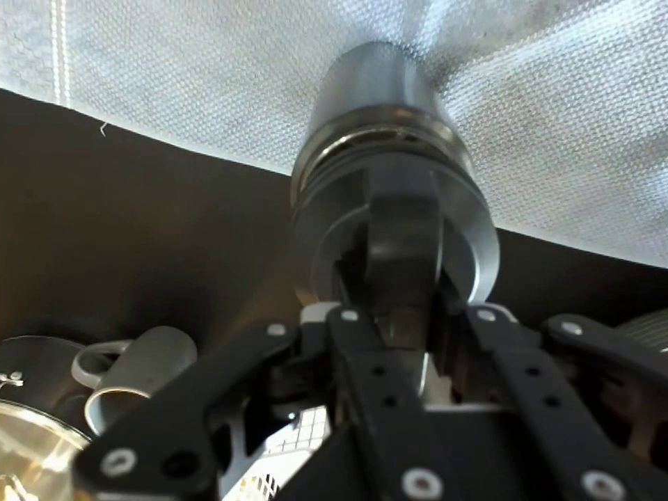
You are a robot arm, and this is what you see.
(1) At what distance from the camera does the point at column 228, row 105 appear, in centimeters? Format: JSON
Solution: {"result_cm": 41.6}
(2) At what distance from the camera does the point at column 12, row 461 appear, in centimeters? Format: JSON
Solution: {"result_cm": 58.3}
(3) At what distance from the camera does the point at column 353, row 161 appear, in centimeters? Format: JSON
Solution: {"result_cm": 17.5}
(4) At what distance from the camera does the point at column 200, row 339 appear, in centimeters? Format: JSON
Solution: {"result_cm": 54.1}
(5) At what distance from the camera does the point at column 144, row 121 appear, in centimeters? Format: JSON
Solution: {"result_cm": 42.6}
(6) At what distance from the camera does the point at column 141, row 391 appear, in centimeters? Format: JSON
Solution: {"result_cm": 43.5}
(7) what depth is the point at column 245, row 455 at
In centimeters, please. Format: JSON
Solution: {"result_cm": 11.2}
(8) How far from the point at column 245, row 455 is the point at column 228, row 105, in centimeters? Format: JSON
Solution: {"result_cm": 35.2}
